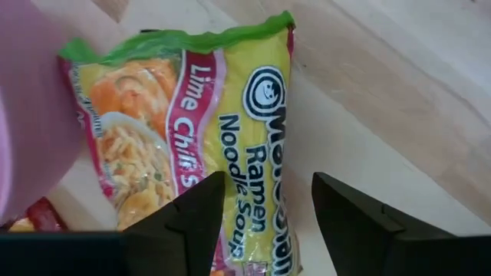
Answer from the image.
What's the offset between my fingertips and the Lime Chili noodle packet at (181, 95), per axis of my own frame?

To get to the Lime Chili noodle packet: 0.037 metres left, 0.036 metres up and 0.007 metres forward.

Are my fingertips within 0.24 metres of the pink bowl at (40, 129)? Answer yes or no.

Yes.

